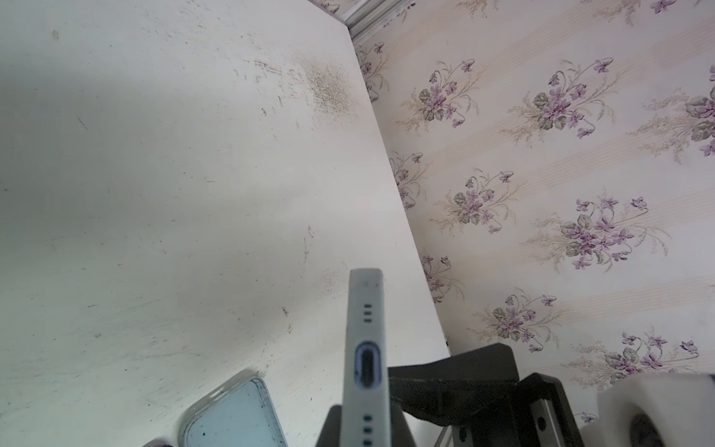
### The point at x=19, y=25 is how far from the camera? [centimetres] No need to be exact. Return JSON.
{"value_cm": 23}

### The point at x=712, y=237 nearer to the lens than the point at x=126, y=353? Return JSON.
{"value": false}

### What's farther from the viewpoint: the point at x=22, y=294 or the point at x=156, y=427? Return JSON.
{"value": "point at x=156, y=427"}

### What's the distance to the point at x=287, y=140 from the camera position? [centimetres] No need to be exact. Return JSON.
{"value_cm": 42}

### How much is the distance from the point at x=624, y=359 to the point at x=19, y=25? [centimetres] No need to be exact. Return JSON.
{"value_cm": 84}

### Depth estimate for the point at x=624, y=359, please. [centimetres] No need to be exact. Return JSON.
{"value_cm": 55}

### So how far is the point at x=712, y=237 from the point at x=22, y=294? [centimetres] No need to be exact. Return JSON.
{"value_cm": 79}

